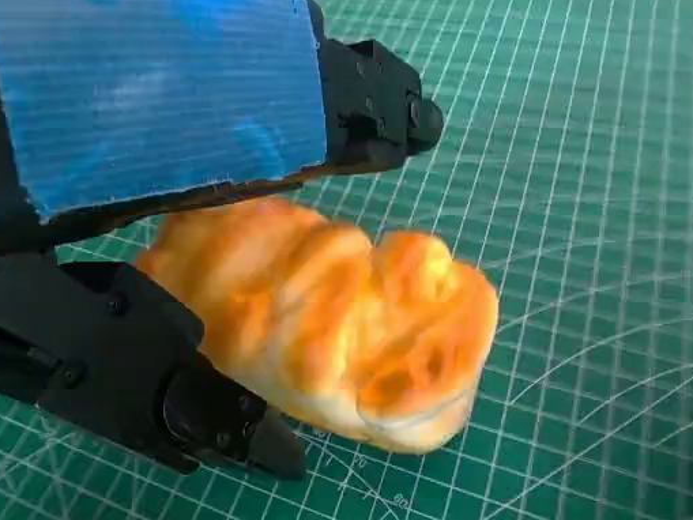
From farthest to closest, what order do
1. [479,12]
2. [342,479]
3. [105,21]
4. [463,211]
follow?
[479,12] → [463,211] → [342,479] → [105,21]

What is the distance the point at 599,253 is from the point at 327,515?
0.124 m

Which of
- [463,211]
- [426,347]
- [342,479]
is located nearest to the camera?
[426,347]

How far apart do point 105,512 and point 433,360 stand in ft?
0.363

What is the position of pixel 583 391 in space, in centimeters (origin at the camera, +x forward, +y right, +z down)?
(15.9, 7.0, 3.9)

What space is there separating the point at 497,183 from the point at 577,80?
0.070 meters

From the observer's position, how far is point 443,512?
0.145 m

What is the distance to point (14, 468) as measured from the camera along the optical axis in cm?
16.5

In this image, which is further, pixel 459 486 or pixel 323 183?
pixel 323 183

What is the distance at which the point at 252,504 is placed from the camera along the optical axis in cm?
15.2

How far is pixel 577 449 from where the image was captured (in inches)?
5.92

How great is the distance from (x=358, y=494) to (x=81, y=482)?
0.281ft

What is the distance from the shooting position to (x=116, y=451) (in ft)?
0.541

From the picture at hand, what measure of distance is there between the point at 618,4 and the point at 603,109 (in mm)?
78

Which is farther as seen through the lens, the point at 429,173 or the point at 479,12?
the point at 479,12

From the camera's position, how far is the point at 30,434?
17.1 cm

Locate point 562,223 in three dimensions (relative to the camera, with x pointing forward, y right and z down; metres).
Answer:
(0.194, 0.078, -0.013)

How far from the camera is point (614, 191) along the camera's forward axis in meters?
0.199

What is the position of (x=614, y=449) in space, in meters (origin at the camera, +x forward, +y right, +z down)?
(0.149, 0.074, 0.053)

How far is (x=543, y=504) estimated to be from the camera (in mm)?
144

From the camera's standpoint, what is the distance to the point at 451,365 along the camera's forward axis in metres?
0.119

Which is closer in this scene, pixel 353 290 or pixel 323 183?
pixel 353 290

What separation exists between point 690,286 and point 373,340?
0.118 m
